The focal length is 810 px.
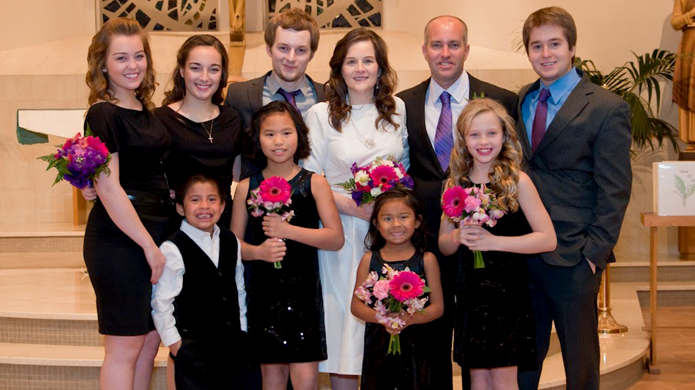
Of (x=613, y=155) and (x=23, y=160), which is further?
(x=23, y=160)

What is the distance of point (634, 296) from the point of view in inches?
277

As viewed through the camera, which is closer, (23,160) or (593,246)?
(593,246)

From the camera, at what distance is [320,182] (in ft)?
10.7

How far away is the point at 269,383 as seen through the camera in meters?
3.28

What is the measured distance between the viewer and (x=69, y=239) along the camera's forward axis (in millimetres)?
7626

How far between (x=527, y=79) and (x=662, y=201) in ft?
11.1

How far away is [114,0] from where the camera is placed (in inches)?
373

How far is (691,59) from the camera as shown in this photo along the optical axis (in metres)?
7.53

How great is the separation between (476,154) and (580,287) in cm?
65

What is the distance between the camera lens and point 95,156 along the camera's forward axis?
2766mm

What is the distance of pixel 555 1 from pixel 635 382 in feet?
15.6

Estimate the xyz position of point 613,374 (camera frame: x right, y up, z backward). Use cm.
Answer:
(161, -109, -491)

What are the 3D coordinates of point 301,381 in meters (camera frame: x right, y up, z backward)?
(-0.18, -0.74, -3.23)

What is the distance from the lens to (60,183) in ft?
28.2

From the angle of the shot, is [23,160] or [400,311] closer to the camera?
[400,311]

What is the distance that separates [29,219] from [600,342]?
6.20 meters

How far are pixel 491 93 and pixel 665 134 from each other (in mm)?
4808

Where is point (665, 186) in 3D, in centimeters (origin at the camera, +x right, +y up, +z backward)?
(201, 5, -512)

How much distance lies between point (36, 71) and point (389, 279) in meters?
6.68

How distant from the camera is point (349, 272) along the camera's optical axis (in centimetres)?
336
